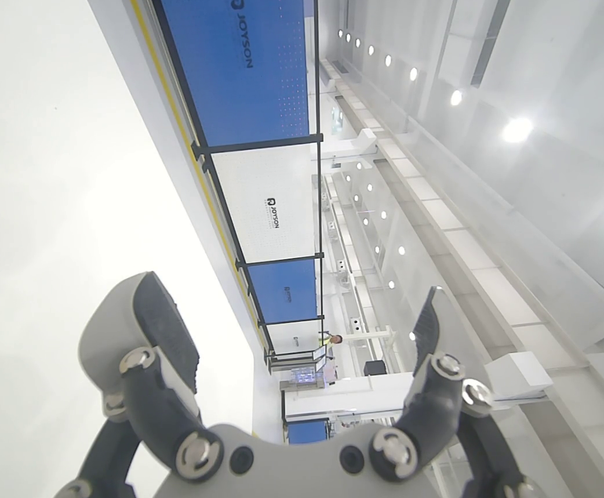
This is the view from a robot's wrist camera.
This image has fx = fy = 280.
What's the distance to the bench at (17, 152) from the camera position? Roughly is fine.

~0.20 meters

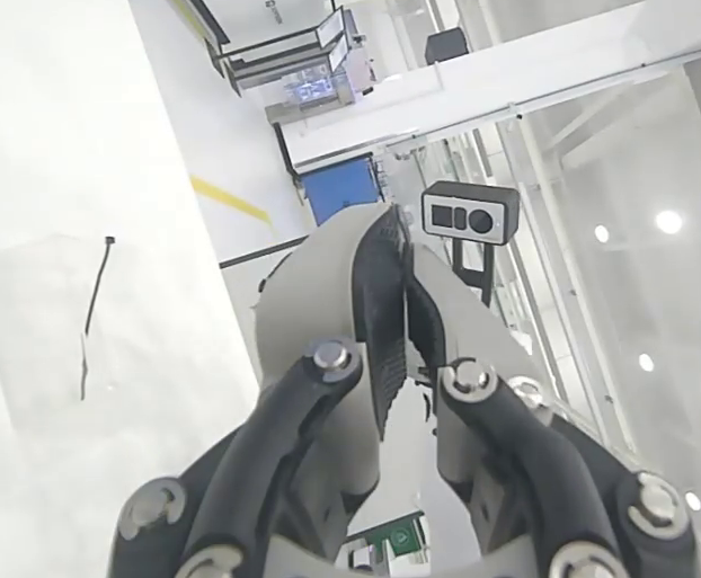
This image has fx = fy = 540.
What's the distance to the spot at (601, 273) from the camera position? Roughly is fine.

~4.57 meters

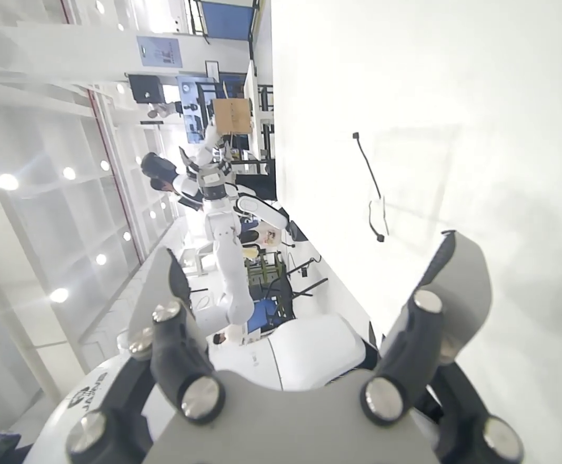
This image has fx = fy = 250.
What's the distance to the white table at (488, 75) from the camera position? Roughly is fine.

~0.12 meters

